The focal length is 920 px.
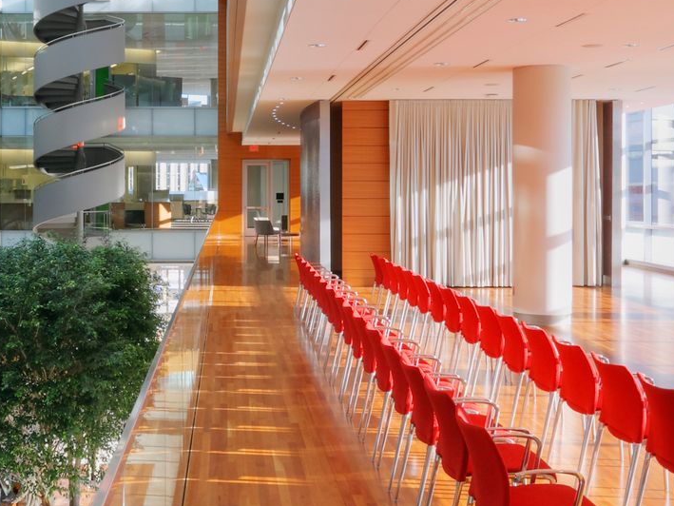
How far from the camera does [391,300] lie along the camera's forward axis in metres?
11.8

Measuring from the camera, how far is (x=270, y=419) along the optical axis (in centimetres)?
719

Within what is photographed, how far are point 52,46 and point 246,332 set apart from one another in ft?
29.0

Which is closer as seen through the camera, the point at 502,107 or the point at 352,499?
the point at 352,499

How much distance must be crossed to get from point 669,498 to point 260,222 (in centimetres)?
2470

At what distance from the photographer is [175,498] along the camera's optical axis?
4376 millimetres

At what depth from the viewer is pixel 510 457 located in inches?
179

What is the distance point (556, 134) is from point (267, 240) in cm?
1747

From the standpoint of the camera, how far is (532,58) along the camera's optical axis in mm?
11359

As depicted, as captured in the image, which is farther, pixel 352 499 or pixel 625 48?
pixel 625 48

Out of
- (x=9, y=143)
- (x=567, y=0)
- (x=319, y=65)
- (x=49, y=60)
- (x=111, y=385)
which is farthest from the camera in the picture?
(x=9, y=143)

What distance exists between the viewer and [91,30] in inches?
701

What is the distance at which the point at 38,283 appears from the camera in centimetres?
1451

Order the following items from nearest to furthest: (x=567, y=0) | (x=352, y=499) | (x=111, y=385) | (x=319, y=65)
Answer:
(x=352, y=499), (x=567, y=0), (x=319, y=65), (x=111, y=385)

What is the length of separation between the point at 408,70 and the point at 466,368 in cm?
457

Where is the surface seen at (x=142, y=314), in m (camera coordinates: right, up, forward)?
(-3.49, -1.09, 16.03)

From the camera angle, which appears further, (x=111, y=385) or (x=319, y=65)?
(x=111, y=385)

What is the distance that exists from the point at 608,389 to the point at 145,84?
23724mm

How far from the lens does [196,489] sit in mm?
5444

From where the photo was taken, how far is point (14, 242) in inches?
933

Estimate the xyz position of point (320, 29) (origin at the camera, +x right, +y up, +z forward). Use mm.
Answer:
(-183, 2191, 9018)

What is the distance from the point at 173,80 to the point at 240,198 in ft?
14.5

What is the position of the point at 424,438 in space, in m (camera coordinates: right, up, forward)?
(0.43, -0.96, 4.92)
